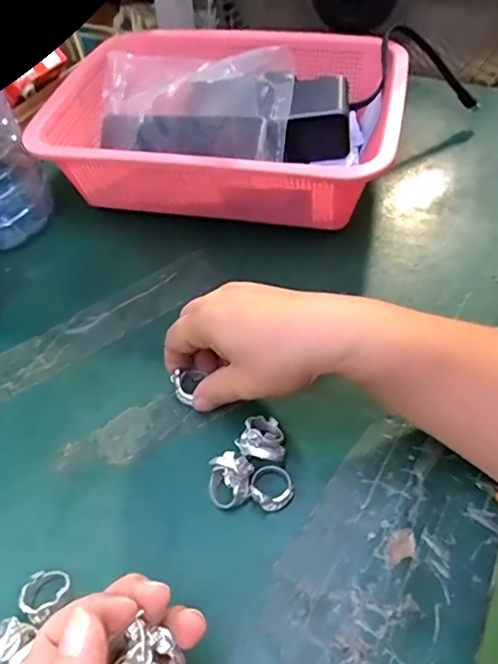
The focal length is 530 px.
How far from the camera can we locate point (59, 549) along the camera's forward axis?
299mm

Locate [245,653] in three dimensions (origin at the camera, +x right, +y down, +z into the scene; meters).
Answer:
(-0.002, 0.158, 0.259)

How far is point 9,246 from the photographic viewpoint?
1.513ft

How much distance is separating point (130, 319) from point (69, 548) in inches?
6.76

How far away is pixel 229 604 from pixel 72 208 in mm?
365

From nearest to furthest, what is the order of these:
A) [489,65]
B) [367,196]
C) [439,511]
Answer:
[439,511] → [367,196] → [489,65]

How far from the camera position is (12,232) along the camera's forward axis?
0.466 meters

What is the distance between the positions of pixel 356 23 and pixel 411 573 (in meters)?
0.566

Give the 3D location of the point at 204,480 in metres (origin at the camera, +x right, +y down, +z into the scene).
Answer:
(-0.027, 0.089, 0.317)

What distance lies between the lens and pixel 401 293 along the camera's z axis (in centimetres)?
41.2

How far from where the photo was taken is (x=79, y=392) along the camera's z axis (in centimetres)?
36.2

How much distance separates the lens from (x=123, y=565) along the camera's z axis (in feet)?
0.936

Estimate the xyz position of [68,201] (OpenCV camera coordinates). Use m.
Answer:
(-0.167, -0.121, 0.487)

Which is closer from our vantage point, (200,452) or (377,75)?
(200,452)

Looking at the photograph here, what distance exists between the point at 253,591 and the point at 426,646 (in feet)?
0.290

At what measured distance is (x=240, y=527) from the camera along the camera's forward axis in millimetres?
298

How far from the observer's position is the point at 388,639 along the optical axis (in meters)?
0.260

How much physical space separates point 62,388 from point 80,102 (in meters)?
0.283

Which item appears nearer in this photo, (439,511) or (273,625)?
(273,625)

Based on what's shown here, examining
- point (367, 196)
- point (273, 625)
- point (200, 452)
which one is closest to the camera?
point (273, 625)

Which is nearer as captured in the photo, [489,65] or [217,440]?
[217,440]

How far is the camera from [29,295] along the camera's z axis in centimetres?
43.5

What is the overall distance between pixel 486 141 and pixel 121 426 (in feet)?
1.423
